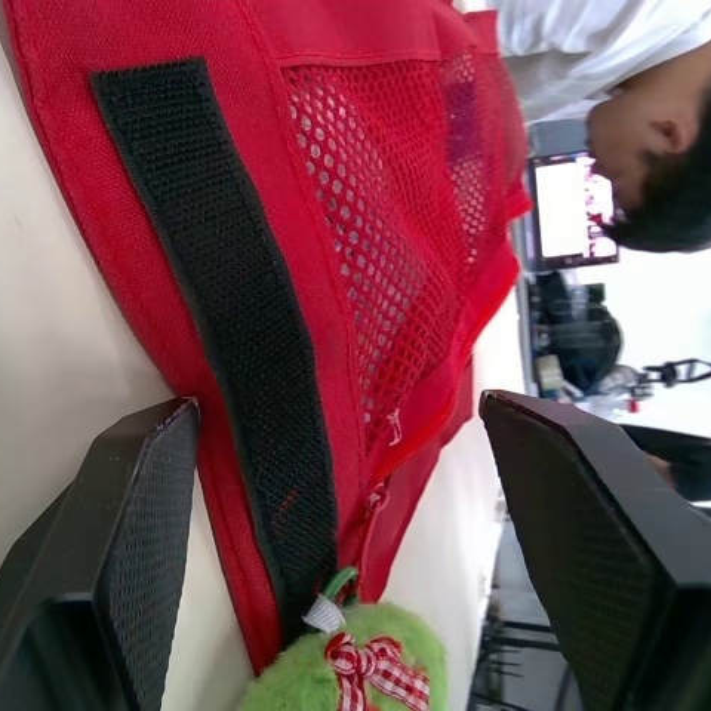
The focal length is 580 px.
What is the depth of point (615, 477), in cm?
6.6
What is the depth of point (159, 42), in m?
0.094
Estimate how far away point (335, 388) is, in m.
0.126
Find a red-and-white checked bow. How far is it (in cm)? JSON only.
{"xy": [376, 668], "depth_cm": 10.6}
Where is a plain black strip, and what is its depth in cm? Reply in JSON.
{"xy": [230, 341], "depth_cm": 10.5}
